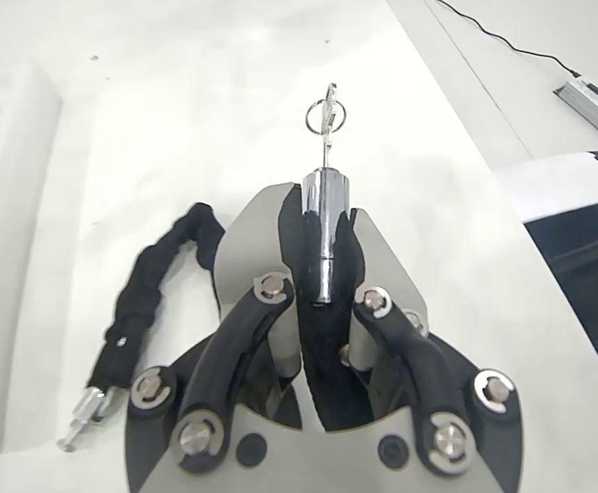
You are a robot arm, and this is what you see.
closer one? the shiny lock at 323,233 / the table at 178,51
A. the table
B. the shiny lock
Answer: B
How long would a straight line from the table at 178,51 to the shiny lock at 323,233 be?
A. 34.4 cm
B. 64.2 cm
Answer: A
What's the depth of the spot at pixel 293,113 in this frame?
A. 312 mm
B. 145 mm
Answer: A
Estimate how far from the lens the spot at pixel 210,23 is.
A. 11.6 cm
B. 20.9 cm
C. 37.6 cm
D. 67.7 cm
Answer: C
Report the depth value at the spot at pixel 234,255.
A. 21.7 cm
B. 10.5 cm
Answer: B
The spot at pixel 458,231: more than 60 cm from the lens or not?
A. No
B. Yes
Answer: A
